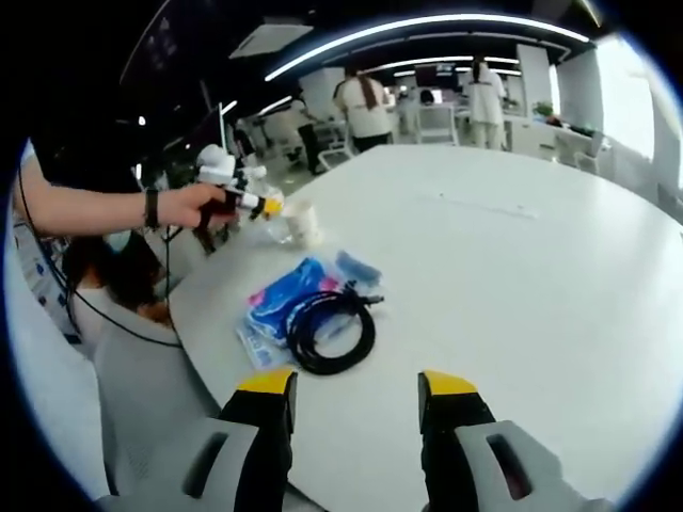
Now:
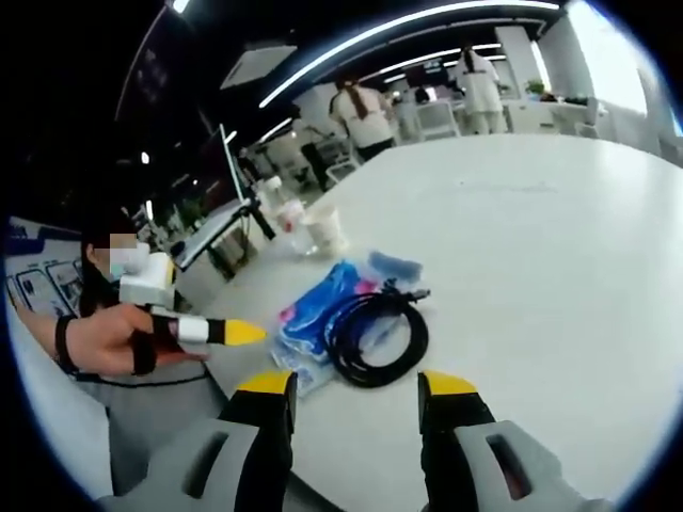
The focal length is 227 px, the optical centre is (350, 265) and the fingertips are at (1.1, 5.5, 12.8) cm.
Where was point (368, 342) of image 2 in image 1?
[323, 335]
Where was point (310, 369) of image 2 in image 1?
[270, 351]
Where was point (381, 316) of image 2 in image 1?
[338, 313]
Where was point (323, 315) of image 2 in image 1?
[288, 304]
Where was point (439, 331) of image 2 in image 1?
[386, 332]
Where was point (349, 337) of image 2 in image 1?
[308, 328]
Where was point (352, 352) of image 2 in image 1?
[308, 342]
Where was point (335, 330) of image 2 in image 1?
[296, 320]
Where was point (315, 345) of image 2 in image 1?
[277, 330]
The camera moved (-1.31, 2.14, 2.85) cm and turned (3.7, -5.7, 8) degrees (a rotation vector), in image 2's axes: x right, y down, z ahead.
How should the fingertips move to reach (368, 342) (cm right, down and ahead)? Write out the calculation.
In image 1: (323, 335)
Lens distortion: too large to triangulate
Depth by eye ≈ 23.5 cm
Right of the camera ≈ 1.9 cm
Down from the camera ≈ 8.4 cm
Offset = (right, down, depth) − fingertips = (1.9, 8.4, 23.5) − (1.1, 5.5, 12.8) = (0.8, 2.9, 10.7) cm
If I closed now, would that point be between the fingertips? no
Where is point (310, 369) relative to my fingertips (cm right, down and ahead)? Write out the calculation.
In image 1: (270, 351)
Lens distortion: small
With the camera's turn undone = (270, 351) rotated by (-3.7, 5.7, -8) degrees = (306, 374)
Shift in y = 374 − 369 = 5 px, too small to triangulate
Depth by eye ≈ 23.5 cm
Right of the camera ≈ -4.6 cm
Down from the camera ≈ 11.9 cm
Offset = (right, down, depth) − fingertips = (-4.6, 11.9, 23.5) − (1.1, 5.5, 12.8) = (-5.7, 6.4, 10.7) cm
If I closed now, would that point be between the fingertips? no
